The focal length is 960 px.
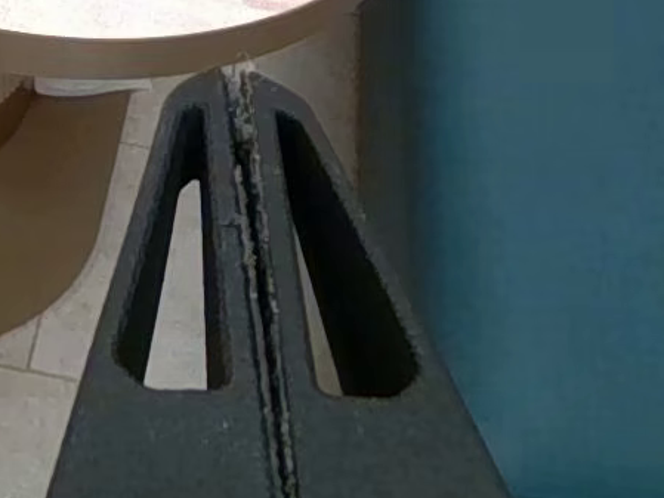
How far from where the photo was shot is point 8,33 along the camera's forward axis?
274mm

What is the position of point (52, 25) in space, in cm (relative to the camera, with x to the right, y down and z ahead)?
(-8.6, -6.8, 27.7)

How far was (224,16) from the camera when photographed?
29.8 cm

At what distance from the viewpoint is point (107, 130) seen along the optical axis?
3.801 feet

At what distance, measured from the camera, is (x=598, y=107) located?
774 millimetres

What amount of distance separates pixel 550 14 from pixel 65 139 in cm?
60.0

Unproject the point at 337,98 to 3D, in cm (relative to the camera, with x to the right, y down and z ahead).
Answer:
(0.3, -20.7, 131.2)

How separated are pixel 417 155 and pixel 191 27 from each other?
1.525ft

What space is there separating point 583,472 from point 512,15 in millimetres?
379

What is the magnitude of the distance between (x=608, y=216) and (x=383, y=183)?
19.4 cm

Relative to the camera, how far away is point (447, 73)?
0.771 m

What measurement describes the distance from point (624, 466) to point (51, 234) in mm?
679

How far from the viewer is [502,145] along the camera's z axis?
728 millimetres

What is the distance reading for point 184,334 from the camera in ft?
3.663

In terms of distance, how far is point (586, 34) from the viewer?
81.6cm

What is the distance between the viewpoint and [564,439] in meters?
0.615

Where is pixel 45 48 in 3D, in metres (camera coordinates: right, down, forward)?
(-0.089, -0.062, 0.280)
